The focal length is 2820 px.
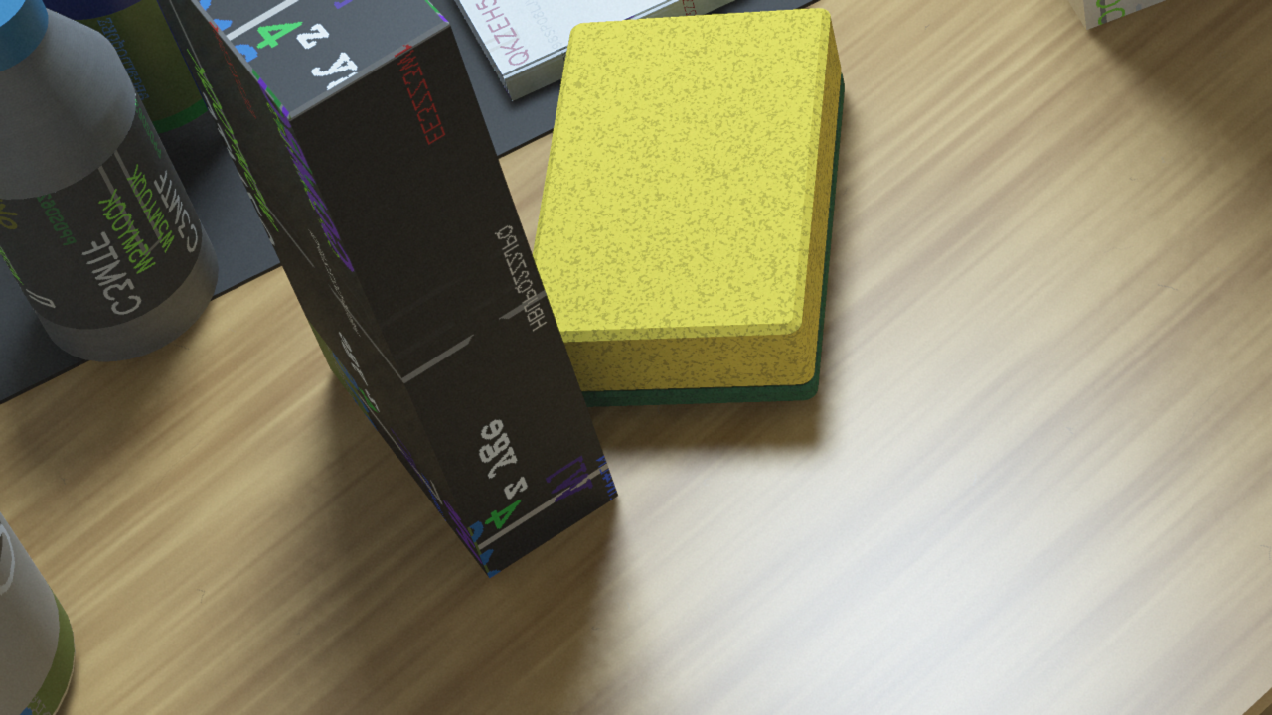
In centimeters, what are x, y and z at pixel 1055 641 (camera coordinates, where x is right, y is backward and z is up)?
(10.0, -67.1, -6.7)

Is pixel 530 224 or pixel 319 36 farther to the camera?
pixel 530 224

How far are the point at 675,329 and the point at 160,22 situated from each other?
0.182 meters

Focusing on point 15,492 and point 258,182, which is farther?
point 15,492

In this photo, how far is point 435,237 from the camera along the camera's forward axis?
2.051 ft

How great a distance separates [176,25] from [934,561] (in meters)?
0.223

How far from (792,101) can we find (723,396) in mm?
83

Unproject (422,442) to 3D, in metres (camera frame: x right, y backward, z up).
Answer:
(-0.051, -0.680, -0.020)

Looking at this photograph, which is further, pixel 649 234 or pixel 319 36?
pixel 649 234

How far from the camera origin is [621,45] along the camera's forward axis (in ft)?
2.542

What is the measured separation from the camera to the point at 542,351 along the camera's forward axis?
66.9 centimetres

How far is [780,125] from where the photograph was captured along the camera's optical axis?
2.444 ft

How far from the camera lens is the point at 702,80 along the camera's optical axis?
761 mm

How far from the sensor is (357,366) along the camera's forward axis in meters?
0.711

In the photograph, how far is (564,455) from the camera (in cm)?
69.9

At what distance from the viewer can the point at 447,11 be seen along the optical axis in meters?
0.842

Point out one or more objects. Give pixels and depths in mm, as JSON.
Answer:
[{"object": "sponge", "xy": [694, 206], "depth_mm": 734}]

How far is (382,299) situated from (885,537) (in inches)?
5.87
